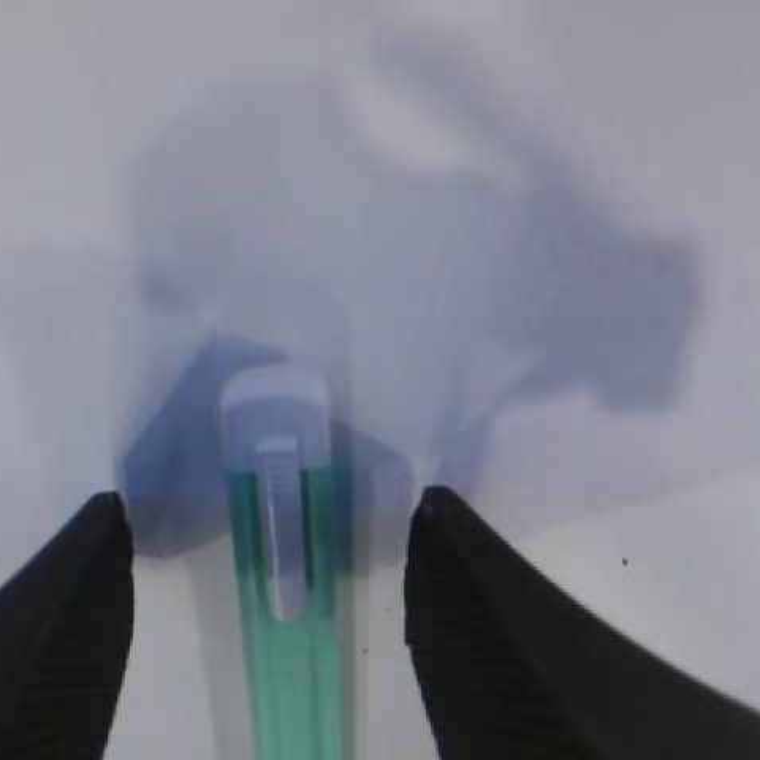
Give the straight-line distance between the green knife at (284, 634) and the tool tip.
1.8 cm
